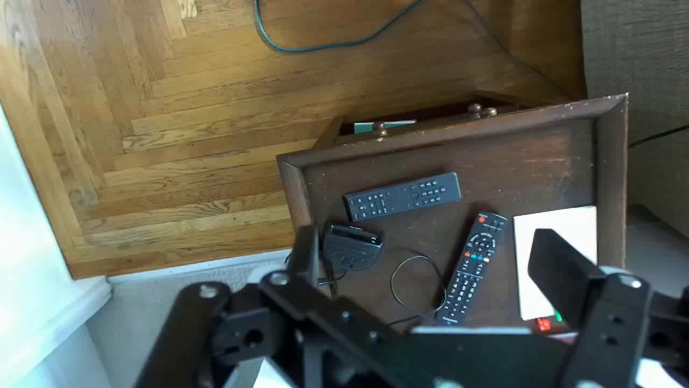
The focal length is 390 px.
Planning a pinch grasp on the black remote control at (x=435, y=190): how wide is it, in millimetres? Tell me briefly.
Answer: My estimate is 44 mm.
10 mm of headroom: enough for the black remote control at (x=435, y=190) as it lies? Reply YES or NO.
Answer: NO
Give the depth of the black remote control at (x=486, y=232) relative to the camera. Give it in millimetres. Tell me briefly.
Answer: I'd estimate 618 mm.
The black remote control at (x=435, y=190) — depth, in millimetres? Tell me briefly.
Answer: Somewhere near 602 mm.
